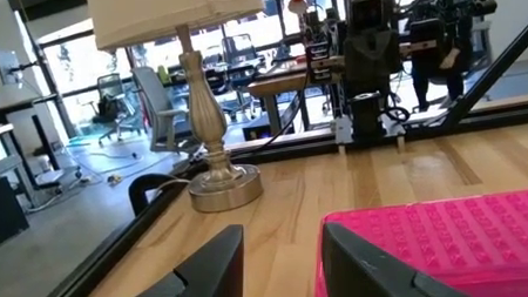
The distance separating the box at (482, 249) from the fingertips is 23.7 centimeters.
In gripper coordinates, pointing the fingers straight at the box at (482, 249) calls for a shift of 16.1 centimeters right and 9.0 centimeters down.
